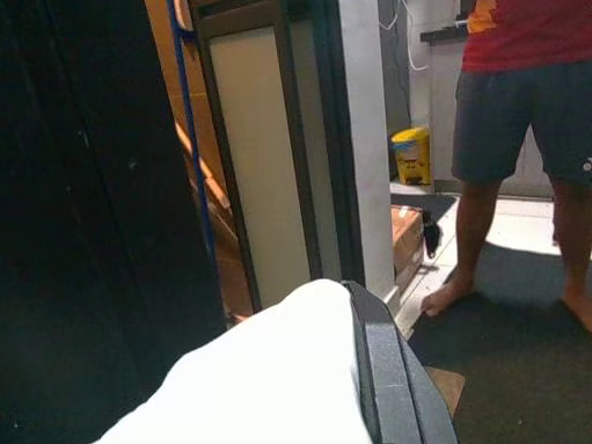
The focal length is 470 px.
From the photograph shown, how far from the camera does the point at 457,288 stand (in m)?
1.48

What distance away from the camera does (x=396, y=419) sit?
71 millimetres

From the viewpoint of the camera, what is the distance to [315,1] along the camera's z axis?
1029mm

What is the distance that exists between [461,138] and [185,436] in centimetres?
132.4

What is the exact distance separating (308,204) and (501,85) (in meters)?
0.56

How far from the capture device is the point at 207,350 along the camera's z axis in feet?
0.29

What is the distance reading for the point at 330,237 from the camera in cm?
121.1

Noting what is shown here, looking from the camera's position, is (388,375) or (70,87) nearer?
(388,375)

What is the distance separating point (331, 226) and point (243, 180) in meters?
0.25

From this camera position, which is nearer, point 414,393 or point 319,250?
point 414,393

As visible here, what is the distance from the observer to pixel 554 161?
1.20 metres

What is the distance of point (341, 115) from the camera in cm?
112.2

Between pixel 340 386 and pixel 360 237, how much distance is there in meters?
1.19

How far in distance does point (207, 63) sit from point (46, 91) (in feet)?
2.78

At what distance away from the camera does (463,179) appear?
4.294 ft

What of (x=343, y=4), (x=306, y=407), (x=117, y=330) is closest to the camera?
(x=306, y=407)

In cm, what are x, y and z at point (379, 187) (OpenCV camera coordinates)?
(23.0, -9.5, 130.6)

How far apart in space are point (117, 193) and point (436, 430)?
368 millimetres

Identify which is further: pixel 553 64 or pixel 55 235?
pixel 553 64

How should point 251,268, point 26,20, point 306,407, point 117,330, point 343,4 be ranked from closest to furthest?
point 306,407, point 26,20, point 117,330, point 343,4, point 251,268

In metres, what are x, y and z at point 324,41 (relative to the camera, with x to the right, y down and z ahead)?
(0.064, -0.402, 1.061)

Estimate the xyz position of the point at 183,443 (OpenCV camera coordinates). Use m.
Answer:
(-0.016, 0.032, 0.067)

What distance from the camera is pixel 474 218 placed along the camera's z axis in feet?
4.54
